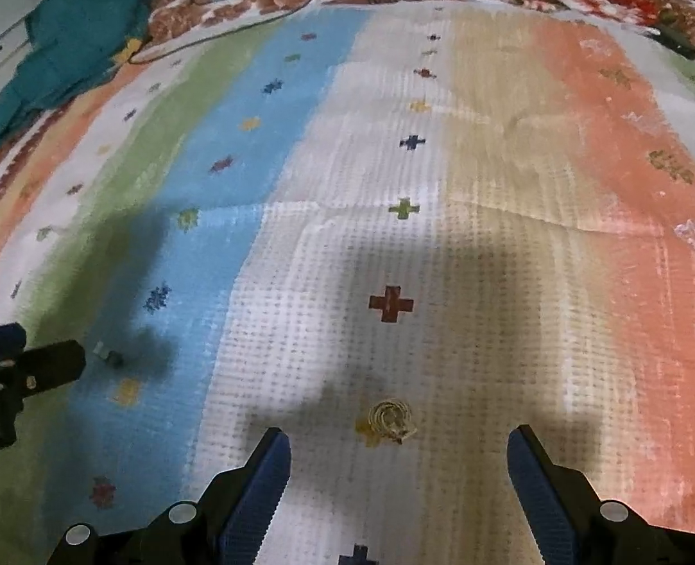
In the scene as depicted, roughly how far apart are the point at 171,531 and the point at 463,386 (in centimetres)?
12.5

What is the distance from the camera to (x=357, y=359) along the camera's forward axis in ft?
0.56

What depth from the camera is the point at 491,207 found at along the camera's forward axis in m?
0.20

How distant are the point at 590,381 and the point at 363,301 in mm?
110

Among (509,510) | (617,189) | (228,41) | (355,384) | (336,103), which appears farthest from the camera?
(228,41)

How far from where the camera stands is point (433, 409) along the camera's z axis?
0.15 m

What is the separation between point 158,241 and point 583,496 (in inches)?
10.45

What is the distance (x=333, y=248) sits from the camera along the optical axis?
0.21 metres

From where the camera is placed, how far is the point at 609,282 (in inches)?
6.50

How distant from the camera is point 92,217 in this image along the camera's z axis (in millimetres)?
286

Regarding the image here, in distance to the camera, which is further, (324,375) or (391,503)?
(324,375)

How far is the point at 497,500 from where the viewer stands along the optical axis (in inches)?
4.95

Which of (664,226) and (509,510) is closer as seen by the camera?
(509,510)

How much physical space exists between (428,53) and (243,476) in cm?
37.7

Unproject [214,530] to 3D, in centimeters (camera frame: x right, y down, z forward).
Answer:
(-3.0, 4.9, 6.7)

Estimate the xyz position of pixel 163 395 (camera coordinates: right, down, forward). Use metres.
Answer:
(-0.097, 0.054, 0.182)

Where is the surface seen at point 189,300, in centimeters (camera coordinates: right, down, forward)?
(-8.9, 0.8, 21.1)

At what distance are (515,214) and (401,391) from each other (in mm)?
113

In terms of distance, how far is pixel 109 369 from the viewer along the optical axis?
0.20m

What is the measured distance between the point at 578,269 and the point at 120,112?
0.50 m

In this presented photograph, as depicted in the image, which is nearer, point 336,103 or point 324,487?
point 324,487

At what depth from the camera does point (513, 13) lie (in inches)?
15.44

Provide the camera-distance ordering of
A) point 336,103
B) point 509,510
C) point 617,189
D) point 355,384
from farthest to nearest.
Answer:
point 336,103 > point 617,189 > point 355,384 > point 509,510
